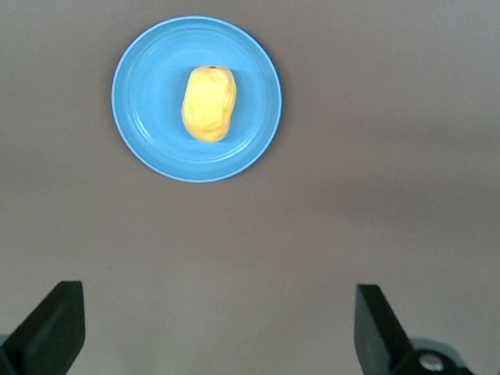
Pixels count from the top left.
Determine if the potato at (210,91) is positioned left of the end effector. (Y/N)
Y.
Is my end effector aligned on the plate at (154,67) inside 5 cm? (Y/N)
N.
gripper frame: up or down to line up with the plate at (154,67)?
Up.
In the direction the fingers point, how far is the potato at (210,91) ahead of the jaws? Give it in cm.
36.0 cm.
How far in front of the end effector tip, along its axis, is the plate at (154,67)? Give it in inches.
15.7 in.
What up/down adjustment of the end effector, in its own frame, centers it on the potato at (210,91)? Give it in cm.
5.7 cm up.
